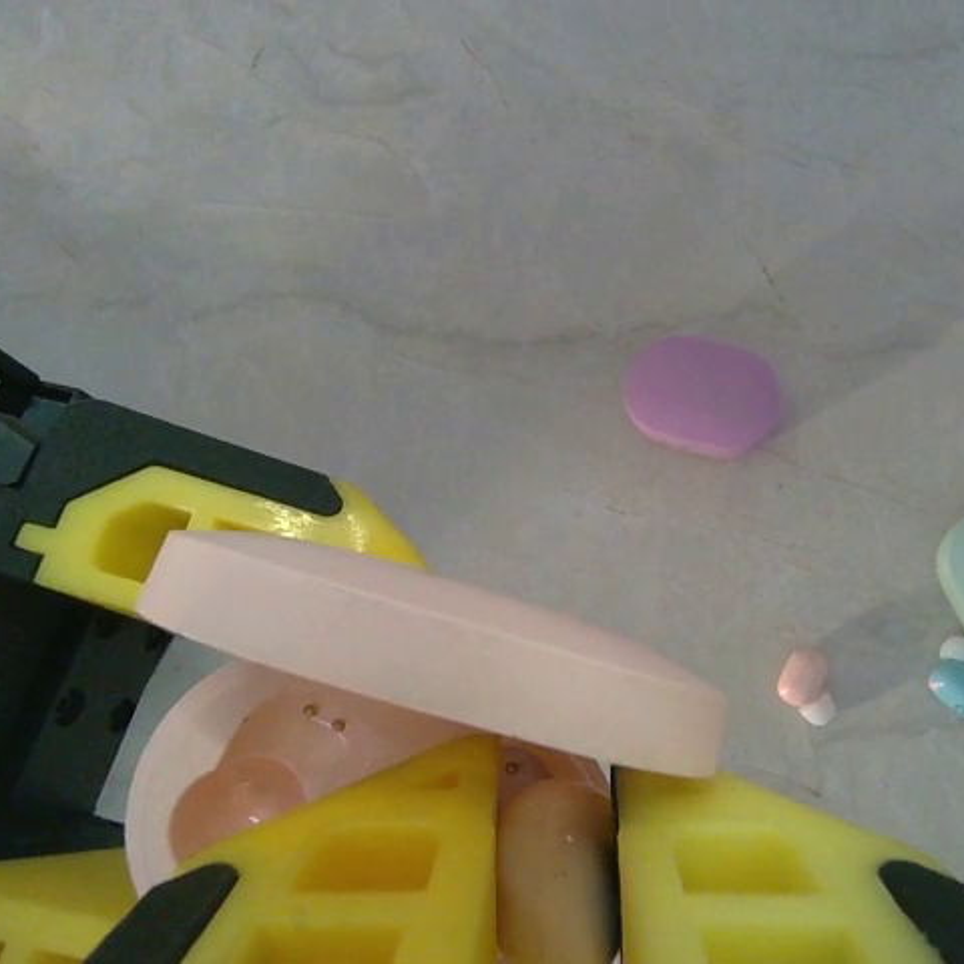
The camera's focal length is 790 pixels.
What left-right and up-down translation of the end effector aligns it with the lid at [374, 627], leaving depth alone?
1.5 centimetres to the left and 3.4 centimetres up

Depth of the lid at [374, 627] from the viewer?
~6.4 centimetres

